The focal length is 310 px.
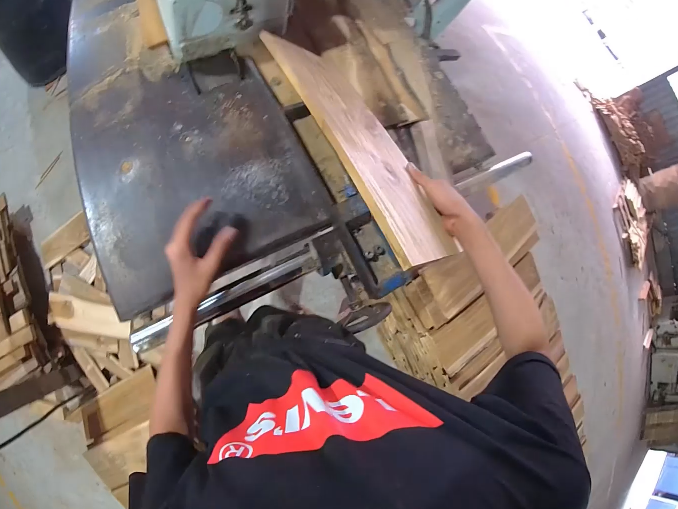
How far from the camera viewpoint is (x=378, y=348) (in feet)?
4.560

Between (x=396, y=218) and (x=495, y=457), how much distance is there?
0.924 ft

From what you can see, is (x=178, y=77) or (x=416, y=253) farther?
(x=178, y=77)

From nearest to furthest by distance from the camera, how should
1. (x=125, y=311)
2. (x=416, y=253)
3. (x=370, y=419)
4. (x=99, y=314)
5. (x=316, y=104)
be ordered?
1. (x=370, y=419)
2. (x=416, y=253)
3. (x=316, y=104)
4. (x=125, y=311)
5. (x=99, y=314)

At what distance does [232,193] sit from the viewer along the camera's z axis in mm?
547

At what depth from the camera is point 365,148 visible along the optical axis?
0.430m

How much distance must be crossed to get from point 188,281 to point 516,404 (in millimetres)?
445

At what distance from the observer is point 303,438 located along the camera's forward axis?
23.2 centimetres

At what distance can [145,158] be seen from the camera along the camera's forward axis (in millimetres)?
499

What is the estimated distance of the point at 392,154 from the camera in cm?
50.1

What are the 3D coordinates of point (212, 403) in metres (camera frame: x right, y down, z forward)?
(-0.168, 0.203, 0.357)

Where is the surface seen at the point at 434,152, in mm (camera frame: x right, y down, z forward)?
(230, -242, 682)

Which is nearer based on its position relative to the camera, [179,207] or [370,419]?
[370,419]

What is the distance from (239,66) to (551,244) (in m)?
2.408

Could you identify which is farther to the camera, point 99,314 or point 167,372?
point 99,314

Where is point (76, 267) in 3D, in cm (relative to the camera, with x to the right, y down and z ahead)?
(-122.0, 5.4, 105.0)

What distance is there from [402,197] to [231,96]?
432 millimetres

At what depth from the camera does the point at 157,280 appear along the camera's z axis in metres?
0.481

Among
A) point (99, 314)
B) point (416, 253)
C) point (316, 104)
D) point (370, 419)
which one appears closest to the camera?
point (370, 419)

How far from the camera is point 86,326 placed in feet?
3.200

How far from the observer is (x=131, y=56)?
1.624 feet

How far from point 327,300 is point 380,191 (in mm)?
1104

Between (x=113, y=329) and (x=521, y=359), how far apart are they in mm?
1384
